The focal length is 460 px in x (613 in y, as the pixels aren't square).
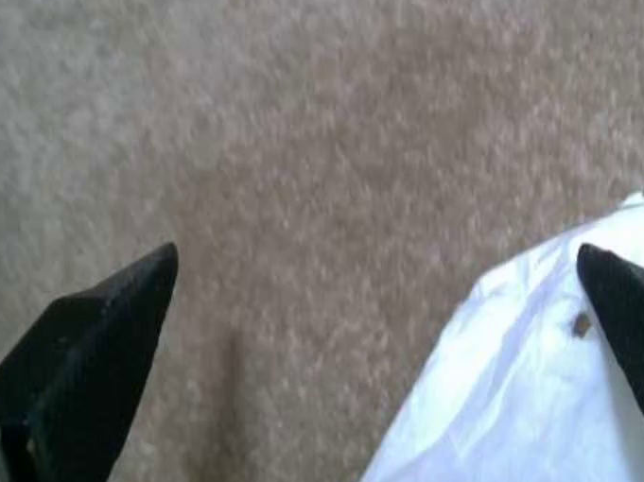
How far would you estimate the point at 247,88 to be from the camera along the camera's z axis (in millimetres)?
200

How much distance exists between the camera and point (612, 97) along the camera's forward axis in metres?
0.198

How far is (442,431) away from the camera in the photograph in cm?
12.1

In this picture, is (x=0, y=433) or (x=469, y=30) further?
(x=469, y=30)

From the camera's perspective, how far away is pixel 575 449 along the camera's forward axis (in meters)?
0.109

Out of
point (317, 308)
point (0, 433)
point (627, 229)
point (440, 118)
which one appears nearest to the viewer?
point (0, 433)

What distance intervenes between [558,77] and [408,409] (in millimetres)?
145

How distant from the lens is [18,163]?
0.598 feet

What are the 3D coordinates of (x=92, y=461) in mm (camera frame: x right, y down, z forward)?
(-41, 29, 83)

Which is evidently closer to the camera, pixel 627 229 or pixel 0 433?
pixel 0 433

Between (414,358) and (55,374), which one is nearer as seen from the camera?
(55,374)

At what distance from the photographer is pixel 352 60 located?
209 millimetres

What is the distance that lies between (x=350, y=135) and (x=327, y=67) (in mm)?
33

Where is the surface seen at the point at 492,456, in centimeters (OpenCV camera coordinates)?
(4.2, 4.0, 11.3)

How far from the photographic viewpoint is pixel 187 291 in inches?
6.23

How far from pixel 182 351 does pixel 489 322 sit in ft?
0.312

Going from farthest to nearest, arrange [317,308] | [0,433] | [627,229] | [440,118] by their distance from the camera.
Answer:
[440,118] > [317,308] > [627,229] > [0,433]

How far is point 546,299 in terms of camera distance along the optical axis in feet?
0.415

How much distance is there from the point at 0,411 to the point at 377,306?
0.109 meters

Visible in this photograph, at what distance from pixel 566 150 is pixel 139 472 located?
179mm

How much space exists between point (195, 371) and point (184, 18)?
136 mm

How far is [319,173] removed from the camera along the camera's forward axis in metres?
0.181

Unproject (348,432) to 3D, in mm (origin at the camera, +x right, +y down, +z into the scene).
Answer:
(8, 43, 138)
